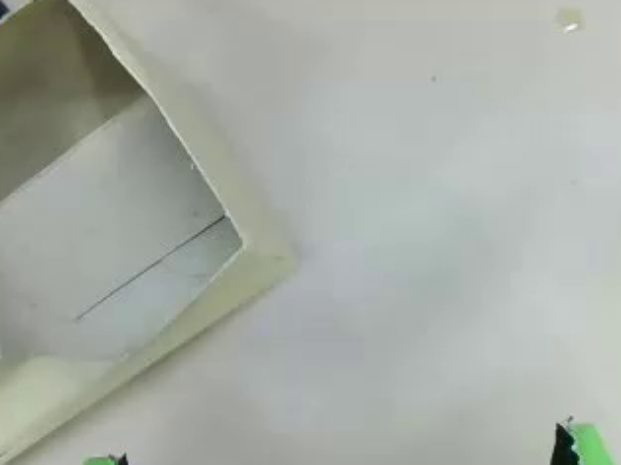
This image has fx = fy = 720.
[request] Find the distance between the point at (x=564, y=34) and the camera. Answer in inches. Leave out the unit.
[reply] 9.3
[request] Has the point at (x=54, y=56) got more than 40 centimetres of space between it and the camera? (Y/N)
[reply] N.
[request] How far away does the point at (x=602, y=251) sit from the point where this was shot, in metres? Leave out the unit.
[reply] 0.226
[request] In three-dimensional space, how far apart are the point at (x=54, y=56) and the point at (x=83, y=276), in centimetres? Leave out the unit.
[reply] 8.4
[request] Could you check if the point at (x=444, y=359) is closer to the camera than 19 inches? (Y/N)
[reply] Y.
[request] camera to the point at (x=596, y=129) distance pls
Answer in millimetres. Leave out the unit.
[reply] 231
